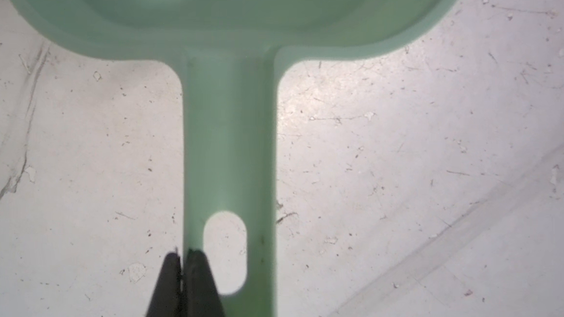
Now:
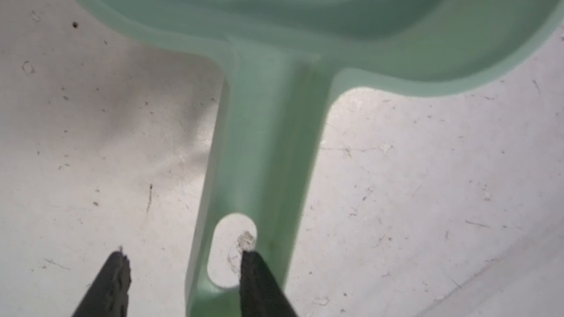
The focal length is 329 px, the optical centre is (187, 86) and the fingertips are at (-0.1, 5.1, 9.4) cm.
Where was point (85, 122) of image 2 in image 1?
[139, 111]
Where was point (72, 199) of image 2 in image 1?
[133, 167]
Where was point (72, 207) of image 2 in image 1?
[133, 173]
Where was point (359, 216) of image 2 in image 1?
[354, 170]
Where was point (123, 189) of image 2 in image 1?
[169, 158]
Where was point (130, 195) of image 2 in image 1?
[174, 162]
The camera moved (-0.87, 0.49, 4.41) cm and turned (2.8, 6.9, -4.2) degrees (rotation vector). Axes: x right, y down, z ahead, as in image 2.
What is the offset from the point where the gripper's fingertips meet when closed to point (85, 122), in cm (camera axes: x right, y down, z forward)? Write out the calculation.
Match in image 1: (139, 111)
Lens distortion: small
Corrected for the turn = (139, 111) rotated by (-2.8, -6.9, 4.2) degrees = (95, 123)
Shift in x = 95 - 85 = 10 px
Pixels from centre = 95 - 187 = -92 px
Depth = (focal length * move right - pixels from centre * move ahead) / shift = (329 * (-0.87) - (-92) * 4.41) / 10 = (-286.23 - (-405.72)) / 10 = 119.49 / 10 = 11.9 cm
Right of the camera = (x - centre x) * depth / focal length = (85 - 187) * 11.9 / 329 = -3.7 cm
Down from the camera = (y - centre y) * depth / focal length = (122 - 86) * 11.9 / 329 = 1.3 cm
From the fingertips = (right, down, depth) - fingertips = (-3.7, 1.3, 11.9) - (-0.1, 5.1, 9.4) = (-3.6, -3.8, 2.5) cm
Would the fingertips close on that exact spot? no
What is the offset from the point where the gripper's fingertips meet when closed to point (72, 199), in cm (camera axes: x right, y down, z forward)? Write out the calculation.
Match in image 1: (133, 167)
Lens distortion: small
Corrected for the turn = (133, 167) rotated by (-2.8, -6.9, 4.2) degrees = (84, 181)
Shift in y = 181 - 199 = -18 px
Pixels from centre = 181 - 86 = 95 px
Depth = (focal length * move down - pixels from centre * move ahead) / shift = (329 * 0.49 - 95 * 4.41) / (-18) = (161.21 - 418.95) / (-18) = -257.74 / (-18) = 14.3 cm
Right of the camera ~ -5.0 cm
Down from the camera ~ 4.6 cm
From the fingertips = (right, down, depth) - fingertips = (-5.0, 4.6, 14.3) - (-0.1, 5.1, 9.4) = (-4.9, -0.5, 4.9) cm
Would the fingertips close on that exact spot? no
